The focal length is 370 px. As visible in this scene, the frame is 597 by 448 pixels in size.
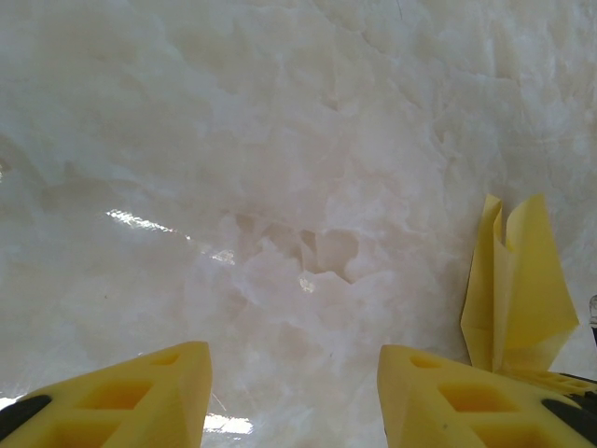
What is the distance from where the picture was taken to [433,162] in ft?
0.758

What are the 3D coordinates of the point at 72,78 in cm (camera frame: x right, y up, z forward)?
(-7.9, 5.3, 13.1)

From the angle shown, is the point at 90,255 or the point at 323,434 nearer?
the point at 90,255

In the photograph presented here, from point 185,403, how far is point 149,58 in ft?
0.420

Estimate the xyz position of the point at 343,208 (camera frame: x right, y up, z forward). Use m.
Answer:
(0.028, 0.010, 0.199)

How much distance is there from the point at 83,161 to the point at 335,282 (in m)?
0.132

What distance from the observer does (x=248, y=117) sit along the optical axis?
0.166 m

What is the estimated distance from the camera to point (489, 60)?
0.250 meters

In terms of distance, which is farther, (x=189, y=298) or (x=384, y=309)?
(x=384, y=309)

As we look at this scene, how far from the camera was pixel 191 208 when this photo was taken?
158 millimetres

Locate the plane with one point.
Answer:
(518, 285)

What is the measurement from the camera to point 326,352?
8.00 inches

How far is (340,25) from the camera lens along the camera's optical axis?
186mm

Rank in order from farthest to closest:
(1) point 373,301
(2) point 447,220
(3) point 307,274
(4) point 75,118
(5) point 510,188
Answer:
(5) point 510,188, (2) point 447,220, (1) point 373,301, (3) point 307,274, (4) point 75,118

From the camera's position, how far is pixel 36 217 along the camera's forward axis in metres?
0.130

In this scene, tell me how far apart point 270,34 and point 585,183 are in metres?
0.339

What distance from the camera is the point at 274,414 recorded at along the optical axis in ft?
0.622

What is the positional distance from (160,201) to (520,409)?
5.33 inches
